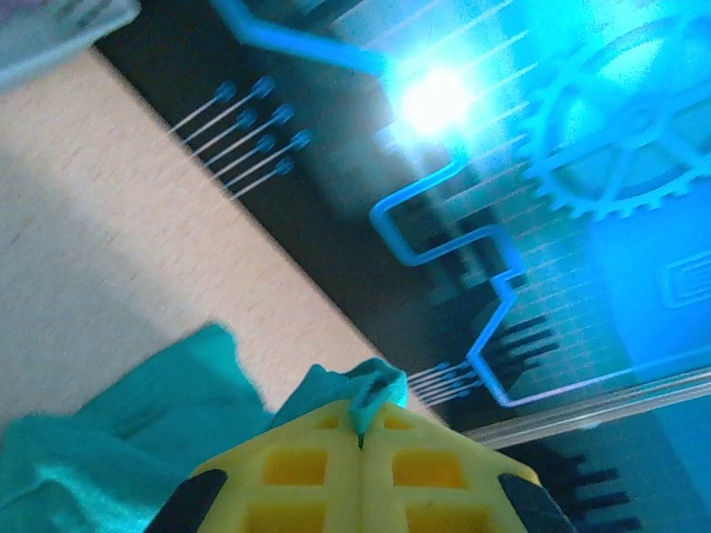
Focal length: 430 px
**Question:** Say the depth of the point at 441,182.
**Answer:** approximately 57.0 centimetres

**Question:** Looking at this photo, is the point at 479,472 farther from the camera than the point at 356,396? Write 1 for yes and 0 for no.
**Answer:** 0

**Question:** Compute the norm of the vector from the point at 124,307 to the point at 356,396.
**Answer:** approximately 33.3 centimetres

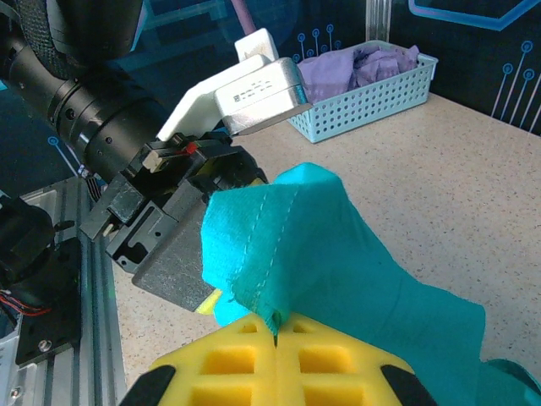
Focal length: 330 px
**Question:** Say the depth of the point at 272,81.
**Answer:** approximately 15.7 centimetres

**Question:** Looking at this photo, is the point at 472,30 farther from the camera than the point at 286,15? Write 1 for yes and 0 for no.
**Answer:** 0

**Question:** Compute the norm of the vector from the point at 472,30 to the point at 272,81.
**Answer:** approximately 61.8 centimetres

